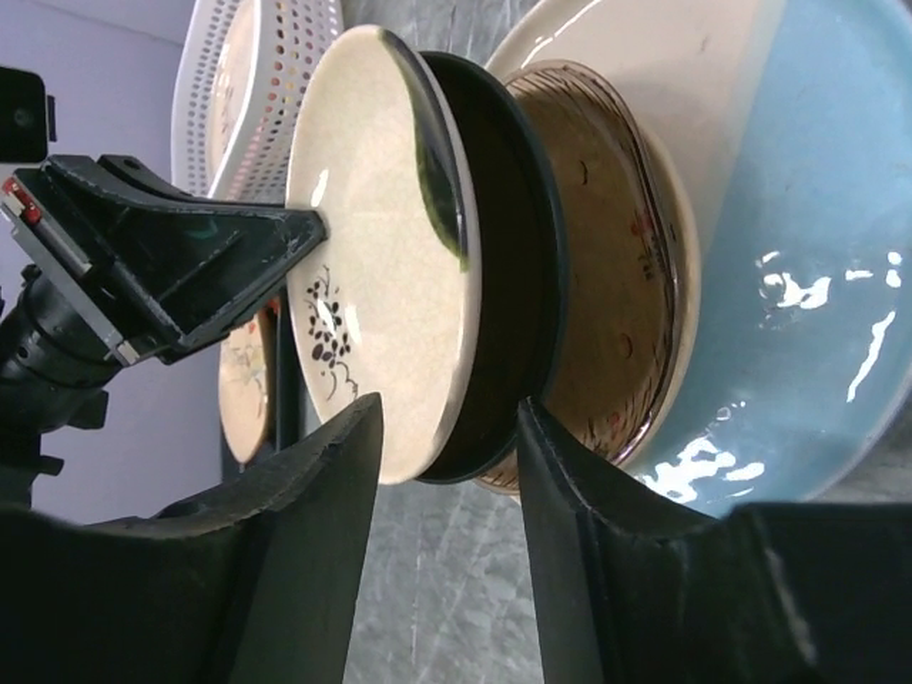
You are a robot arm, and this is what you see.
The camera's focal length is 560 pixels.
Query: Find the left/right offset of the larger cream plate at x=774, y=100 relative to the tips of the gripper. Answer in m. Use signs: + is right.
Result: +0.091
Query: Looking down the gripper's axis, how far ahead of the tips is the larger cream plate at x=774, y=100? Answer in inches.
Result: 2.8
